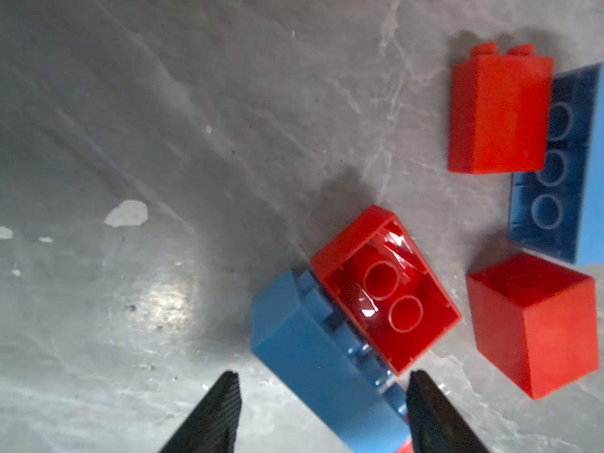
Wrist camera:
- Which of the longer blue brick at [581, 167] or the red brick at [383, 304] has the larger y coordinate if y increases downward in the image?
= the red brick
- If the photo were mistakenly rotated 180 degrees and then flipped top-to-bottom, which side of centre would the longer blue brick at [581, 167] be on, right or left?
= left
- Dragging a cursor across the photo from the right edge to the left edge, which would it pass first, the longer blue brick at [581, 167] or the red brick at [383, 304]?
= the longer blue brick
